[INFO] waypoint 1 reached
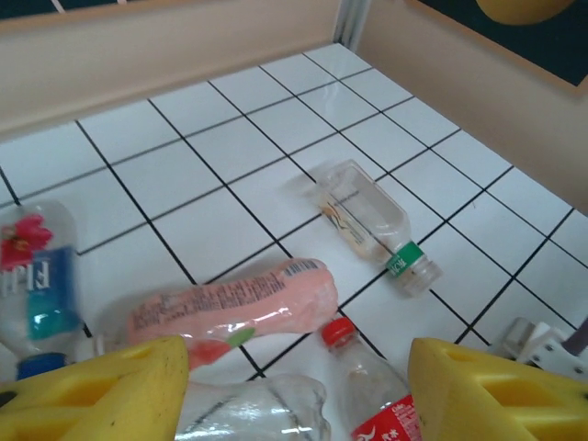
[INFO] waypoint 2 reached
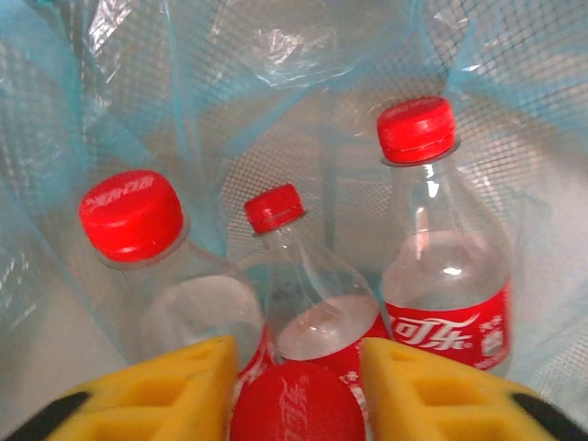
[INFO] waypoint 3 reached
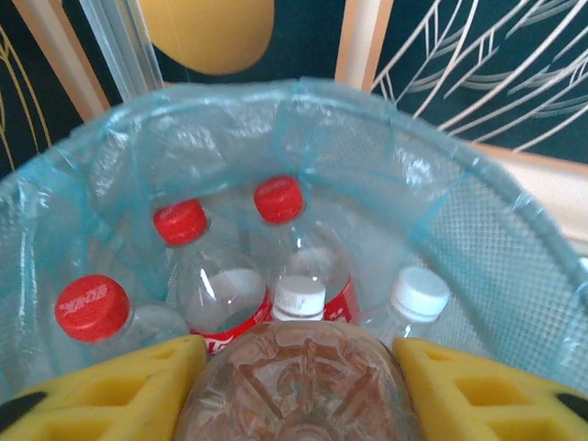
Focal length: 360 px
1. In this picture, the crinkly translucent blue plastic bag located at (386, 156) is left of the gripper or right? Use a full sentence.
Relative to the end effector, the crinkly translucent blue plastic bag located at (386, 156) falls on the right.
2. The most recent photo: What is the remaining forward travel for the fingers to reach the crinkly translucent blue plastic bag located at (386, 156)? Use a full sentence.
The approach-axis offset between the TCP and the crinkly translucent blue plastic bag located at (386, 156) is 120 mm.
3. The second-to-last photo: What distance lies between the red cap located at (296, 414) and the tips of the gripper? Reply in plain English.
Distance from the fingertips to the red cap located at (296, 414): 17 mm.
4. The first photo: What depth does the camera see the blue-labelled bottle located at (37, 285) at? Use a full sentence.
The camera sees the blue-labelled bottle located at (37, 285) at a depth of 280 mm.
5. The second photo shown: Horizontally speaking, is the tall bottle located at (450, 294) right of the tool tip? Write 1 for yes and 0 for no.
1
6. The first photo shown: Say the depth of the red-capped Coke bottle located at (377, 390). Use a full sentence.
In camera coordinates, the red-capped Coke bottle located at (377, 390) has a depth of 324 mm.
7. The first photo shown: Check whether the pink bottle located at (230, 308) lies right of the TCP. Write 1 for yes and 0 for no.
0
